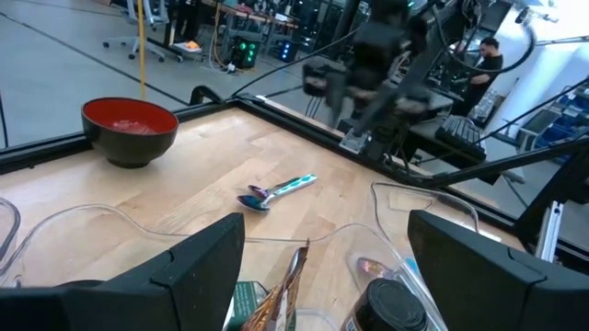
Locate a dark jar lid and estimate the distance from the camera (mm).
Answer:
(391,303), 200 mm

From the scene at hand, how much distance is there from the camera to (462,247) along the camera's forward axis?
76 millimetres

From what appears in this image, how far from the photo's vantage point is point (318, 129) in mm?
756

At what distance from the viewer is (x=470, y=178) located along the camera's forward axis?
2.112 feet

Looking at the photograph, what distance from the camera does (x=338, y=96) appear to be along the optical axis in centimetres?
39.6

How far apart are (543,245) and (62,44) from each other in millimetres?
4057

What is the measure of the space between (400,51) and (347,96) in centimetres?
8.6

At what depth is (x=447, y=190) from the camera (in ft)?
2.292

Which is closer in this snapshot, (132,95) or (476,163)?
(476,163)

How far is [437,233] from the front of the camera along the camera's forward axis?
0.283 ft

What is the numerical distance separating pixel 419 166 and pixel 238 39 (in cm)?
416.4

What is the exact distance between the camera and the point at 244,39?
4.367 m

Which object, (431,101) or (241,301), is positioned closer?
(241,301)

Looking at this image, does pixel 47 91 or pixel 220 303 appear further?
pixel 47 91

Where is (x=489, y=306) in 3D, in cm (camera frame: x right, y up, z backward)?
(4.4, -3.2, -6.7)

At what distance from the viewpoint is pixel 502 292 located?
0.207 feet

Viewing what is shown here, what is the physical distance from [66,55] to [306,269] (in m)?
3.540

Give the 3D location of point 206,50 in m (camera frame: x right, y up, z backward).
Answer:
(-1.255, 1.644, -4.117)
